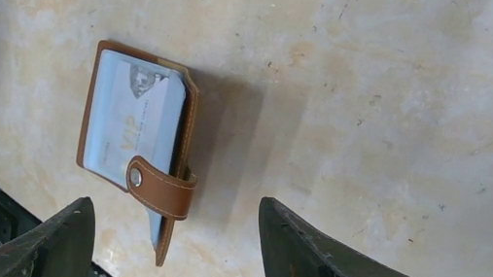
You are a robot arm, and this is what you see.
Query: In image coordinates, is the end effector's position left of the white credit card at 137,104?
Result: No.
Query: Moving the gripper 20 mm ahead, are its fingertips left short of the card holder at 160,190?
Result: Yes.
Query: Imagine sliding the card holder at 160,190 to where the white credit card at 137,104 is: how far left/right, up/down and forward/back does it go, by the camera's axes?
Result: Left: 22 mm / up: 51 mm / forward: 89 mm.
